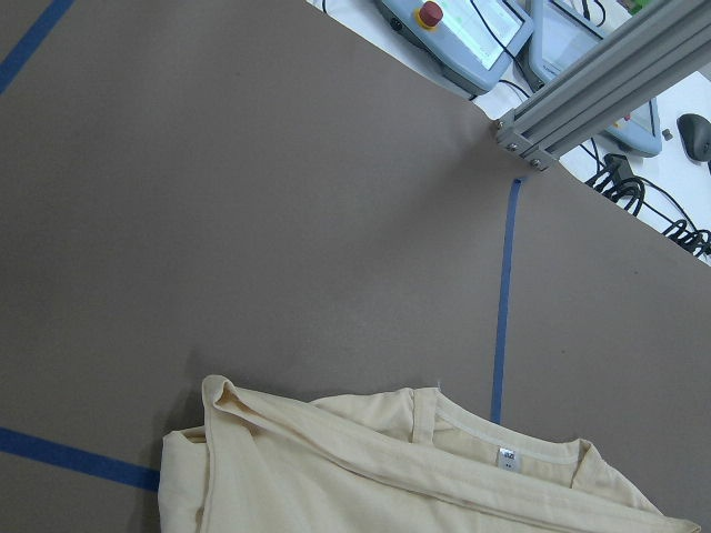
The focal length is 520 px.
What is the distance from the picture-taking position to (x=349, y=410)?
1.115ft

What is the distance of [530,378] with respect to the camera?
43.5cm

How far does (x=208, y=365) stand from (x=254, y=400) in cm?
3.5

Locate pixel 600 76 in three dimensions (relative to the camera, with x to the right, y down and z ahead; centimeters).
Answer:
(20.3, -16.1, 42.7)

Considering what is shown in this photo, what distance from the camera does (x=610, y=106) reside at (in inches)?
17.91

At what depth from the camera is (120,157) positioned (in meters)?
0.33

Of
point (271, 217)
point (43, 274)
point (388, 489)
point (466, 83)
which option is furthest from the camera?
point (466, 83)

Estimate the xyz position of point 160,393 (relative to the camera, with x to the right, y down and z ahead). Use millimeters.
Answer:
(-110, 70, 290)

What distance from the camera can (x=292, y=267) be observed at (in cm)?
35.8

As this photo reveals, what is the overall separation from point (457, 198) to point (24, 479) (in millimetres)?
372

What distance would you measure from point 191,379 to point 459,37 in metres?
0.58

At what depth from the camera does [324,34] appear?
0.45m

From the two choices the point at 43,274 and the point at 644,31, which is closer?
the point at 43,274

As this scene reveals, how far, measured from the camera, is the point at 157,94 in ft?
1.16

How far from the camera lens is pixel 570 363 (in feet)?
1.53

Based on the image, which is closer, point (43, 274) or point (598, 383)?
point (43, 274)

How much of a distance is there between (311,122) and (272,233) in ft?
0.36

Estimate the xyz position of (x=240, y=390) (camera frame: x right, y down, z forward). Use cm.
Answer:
(-6.8, 7.1, 30.3)

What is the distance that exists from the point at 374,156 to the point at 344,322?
0.15 meters

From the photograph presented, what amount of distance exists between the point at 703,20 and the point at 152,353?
1.432ft

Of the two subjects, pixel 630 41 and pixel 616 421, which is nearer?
pixel 630 41

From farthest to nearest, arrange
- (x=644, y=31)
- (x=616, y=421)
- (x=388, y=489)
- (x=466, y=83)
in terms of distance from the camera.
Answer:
(x=466, y=83), (x=616, y=421), (x=644, y=31), (x=388, y=489)

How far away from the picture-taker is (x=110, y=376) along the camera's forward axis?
280 mm
